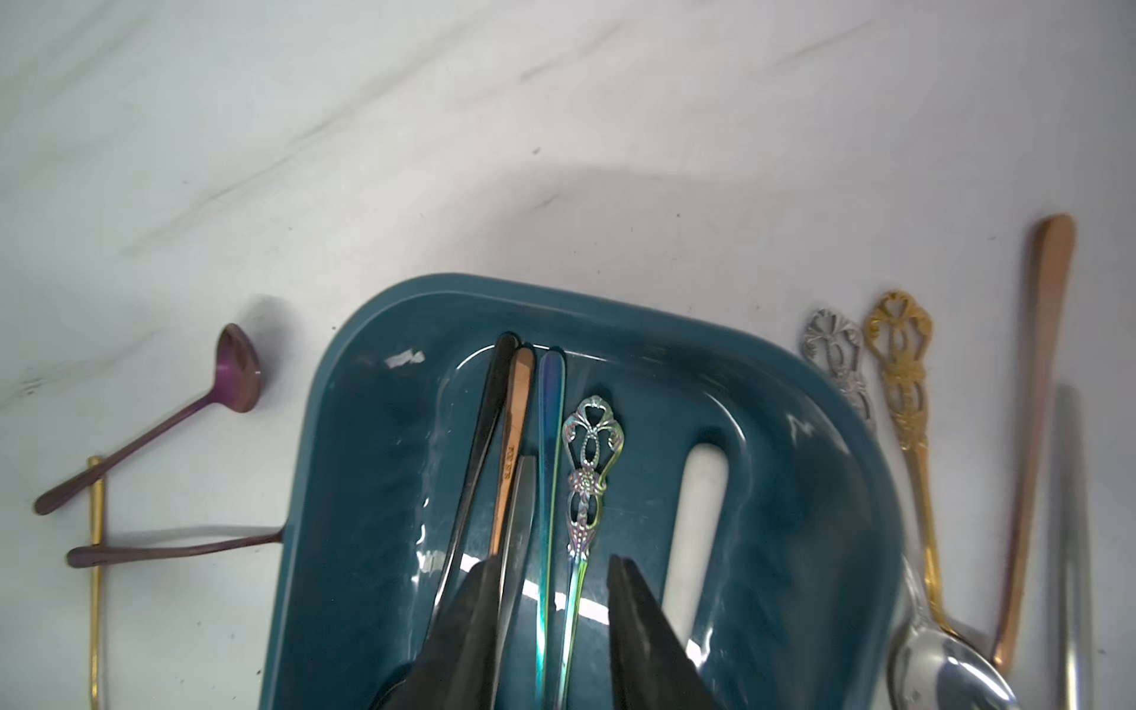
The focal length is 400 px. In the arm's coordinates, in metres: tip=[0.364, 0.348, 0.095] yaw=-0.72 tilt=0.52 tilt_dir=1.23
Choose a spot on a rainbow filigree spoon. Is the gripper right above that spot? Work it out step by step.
Rainbow filigree spoon: at (589, 467)
Where the gripper would land: (590, 489)
Offset right in the image ~ -0.001 m
Offset up in the image ~ 0.009 m
Image right, in the arm's axes = (cos(yaw), sin(yaw)) = (cos(-0.72), sin(-0.72)) = (0.752, -0.659)
Image up, in the arm's axes = (-sin(yaw), cos(yaw)) = (0.659, 0.752)
Move = offset right * image right + offset up * image up = -0.001 * (0.752, -0.659) + 0.009 * (0.659, 0.752) = (0.005, 0.007) m
Target = tip + move = (0.364, 0.348) + (0.005, 0.007) = (0.369, 0.355) m
Distance to move = sqrt(0.005**2 + 0.007**2) = 0.009 m
Lined up (within 0.02 m)? 0.009 < 0.02, so yes
